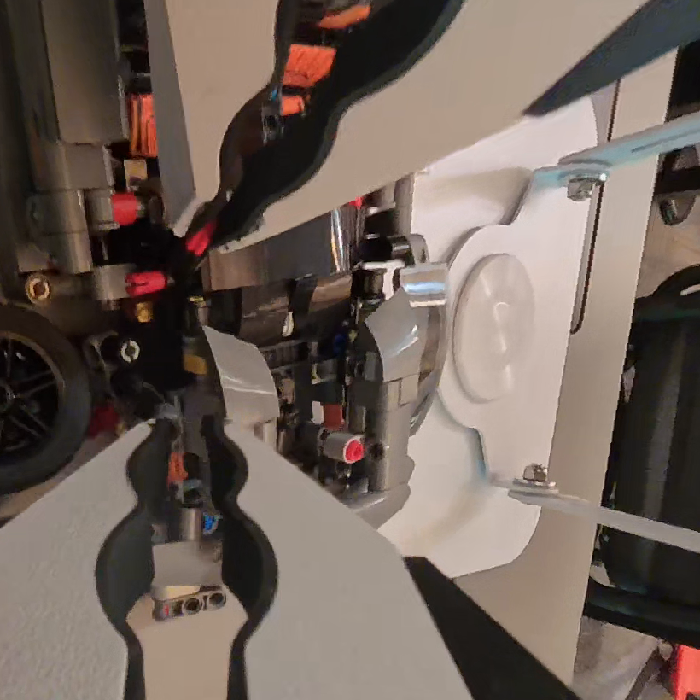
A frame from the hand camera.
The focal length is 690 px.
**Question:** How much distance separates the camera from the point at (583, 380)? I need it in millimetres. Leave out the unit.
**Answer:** 424

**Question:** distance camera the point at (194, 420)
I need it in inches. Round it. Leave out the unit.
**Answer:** 6

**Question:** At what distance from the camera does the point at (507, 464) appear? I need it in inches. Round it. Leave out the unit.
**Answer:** 14

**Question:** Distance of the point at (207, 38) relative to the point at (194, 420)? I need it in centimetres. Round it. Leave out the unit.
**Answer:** 8

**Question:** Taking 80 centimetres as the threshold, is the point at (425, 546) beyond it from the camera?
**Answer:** No.

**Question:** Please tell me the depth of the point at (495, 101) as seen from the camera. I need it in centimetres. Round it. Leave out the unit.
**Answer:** 12

